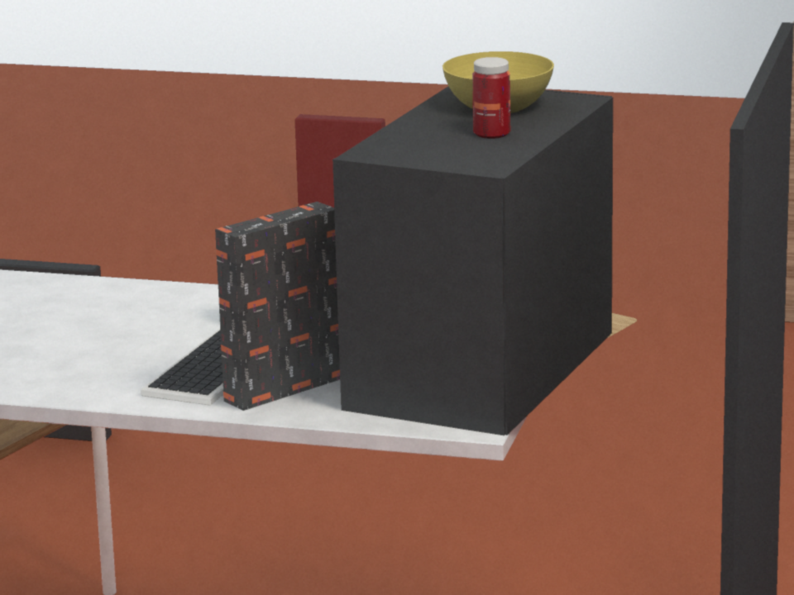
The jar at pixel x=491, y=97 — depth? about 418 centimeters
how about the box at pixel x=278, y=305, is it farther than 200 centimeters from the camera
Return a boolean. true
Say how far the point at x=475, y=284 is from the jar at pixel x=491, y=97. about 32 centimeters
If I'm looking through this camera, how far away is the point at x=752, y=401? about 419 centimeters
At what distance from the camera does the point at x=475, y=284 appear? about 409 centimeters
